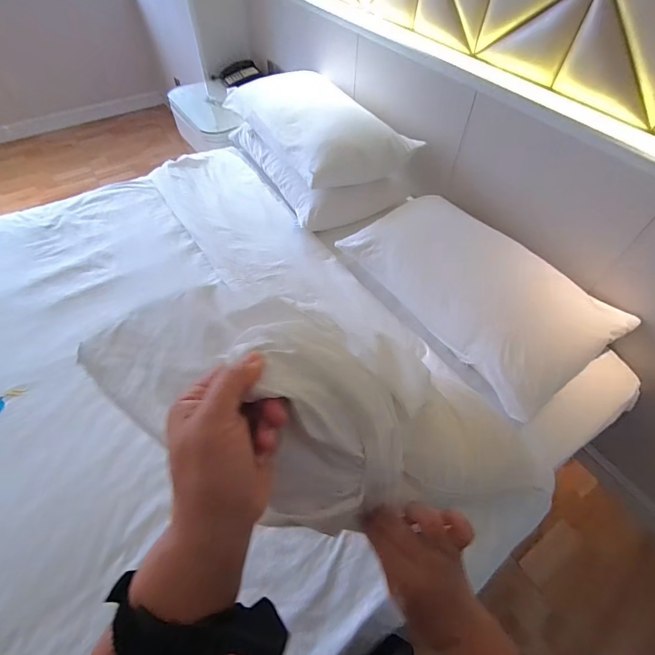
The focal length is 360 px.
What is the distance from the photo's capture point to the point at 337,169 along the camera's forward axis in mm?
1208

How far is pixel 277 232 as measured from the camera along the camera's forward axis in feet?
4.316

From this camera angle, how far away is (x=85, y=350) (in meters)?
0.442

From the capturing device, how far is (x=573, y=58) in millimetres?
992

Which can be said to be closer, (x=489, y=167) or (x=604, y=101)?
(x=604, y=101)

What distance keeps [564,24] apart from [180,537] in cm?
140.6

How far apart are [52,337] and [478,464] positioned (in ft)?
3.765

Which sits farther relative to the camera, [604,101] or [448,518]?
[604,101]

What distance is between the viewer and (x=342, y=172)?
122.6 cm

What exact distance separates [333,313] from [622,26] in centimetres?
100.8

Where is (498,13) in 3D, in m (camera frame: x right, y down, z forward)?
(0.518, -0.951, 1.098)

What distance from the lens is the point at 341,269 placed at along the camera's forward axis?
1.224 meters

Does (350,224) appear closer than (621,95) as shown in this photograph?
No

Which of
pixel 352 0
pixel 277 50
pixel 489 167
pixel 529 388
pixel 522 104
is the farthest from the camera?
pixel 277 50

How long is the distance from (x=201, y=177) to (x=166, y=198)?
18.8cm

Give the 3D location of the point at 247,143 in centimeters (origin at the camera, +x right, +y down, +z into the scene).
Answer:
(-35.5, -81.7, 161.1)

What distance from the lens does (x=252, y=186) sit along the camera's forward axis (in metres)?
1.502

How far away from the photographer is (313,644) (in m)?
0.679

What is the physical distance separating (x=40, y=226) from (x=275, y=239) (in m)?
0.868

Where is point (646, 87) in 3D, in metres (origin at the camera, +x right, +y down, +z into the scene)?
(0.788, -0.592, 0.895)

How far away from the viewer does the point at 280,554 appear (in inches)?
29.67

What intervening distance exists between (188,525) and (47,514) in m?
0.837

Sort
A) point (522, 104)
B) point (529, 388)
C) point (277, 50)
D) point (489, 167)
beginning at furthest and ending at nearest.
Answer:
point (277, 50) → point (489, 167) → point (522, 104) → point (529, 388)
